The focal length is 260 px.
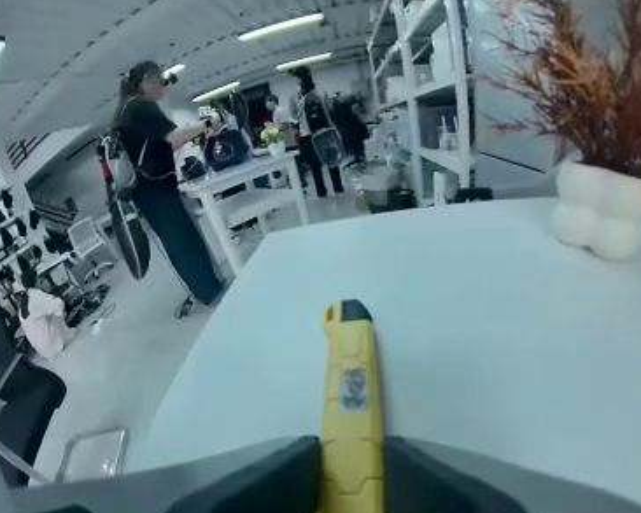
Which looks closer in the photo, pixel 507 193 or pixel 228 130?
pixel 507 193

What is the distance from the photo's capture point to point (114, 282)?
3.093 metres

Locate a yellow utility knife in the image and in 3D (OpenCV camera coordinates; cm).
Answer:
(352,424), at (1.3, 7.2, 9.9)

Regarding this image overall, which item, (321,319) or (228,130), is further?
(228,130)

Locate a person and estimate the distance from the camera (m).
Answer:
[154,184], 1.433 m

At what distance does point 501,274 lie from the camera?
0.194 meters

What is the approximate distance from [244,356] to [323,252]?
0.156 meters

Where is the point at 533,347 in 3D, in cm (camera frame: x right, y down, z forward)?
(12.9, 5.1, 12.5)

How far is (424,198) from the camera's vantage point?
2116 mm

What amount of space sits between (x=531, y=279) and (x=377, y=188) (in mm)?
2305

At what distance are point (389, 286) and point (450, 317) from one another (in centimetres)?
6.3

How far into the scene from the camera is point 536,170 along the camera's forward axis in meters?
0.696

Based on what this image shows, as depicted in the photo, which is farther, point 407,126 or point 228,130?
point 407,126

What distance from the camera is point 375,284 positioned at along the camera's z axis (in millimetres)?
226

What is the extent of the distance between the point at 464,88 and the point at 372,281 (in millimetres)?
1220

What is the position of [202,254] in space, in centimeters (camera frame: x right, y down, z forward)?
(-78.5, -2.7, 173.5)

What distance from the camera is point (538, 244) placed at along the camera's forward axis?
220mm

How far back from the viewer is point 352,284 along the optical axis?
0.769 ft

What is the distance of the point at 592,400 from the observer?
0.271ft
